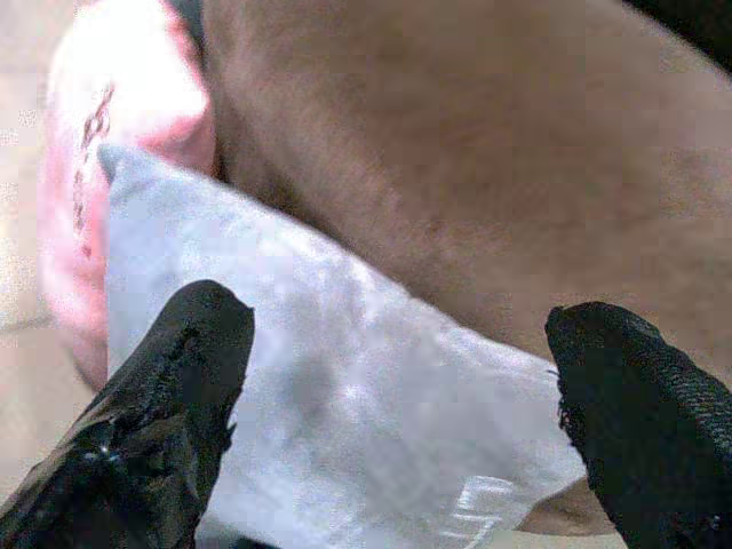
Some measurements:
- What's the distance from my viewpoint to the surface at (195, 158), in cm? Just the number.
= 32.5
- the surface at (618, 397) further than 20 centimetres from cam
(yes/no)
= No.
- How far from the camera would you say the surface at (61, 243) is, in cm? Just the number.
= 39.3
